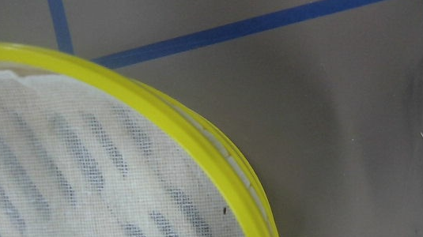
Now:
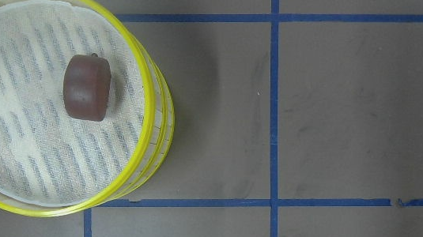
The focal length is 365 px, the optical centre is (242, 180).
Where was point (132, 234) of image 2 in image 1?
out of view
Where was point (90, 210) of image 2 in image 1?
out of view
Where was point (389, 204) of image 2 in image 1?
out of view
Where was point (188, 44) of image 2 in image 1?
[269, 75]
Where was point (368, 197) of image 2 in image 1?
out of view
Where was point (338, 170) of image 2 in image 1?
out of view
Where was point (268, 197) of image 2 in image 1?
out of view
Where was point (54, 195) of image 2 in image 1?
out of view
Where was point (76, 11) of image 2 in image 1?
[36, 85]
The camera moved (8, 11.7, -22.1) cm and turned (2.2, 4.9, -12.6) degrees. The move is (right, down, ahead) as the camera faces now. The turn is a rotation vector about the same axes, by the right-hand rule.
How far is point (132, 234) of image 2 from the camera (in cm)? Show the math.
In image 1: out of view, so can't triangulate
Estimated depth ≈ 47.9 cm
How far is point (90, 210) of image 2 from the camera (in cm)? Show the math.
In image 1: out of view, so can't triangulate
Estimated depth ≈ 47.7 cm
